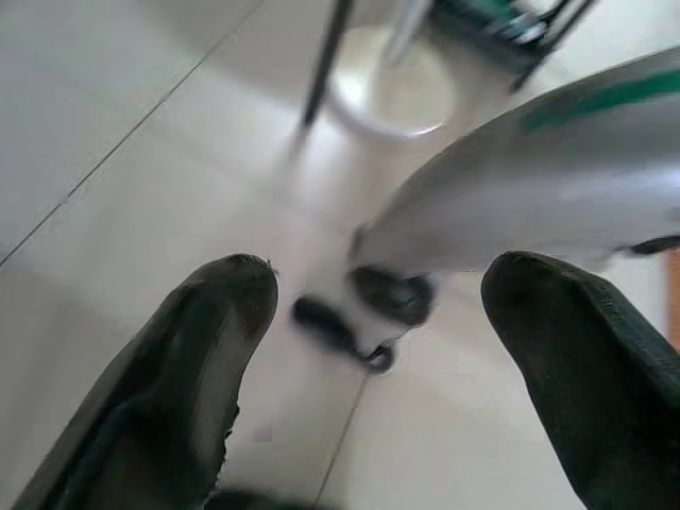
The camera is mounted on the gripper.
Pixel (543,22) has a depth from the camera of 99.9 cm.
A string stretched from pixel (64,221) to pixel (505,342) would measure 84.7 cm.
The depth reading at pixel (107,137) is 80.6 cm.
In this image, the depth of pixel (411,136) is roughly 94.0 cm.
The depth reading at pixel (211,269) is 8.8 cm.
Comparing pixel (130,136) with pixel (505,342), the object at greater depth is pixel (130,136).
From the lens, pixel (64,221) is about 75.2 cm away.
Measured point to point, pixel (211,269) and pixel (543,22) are 117.7 cm apart.
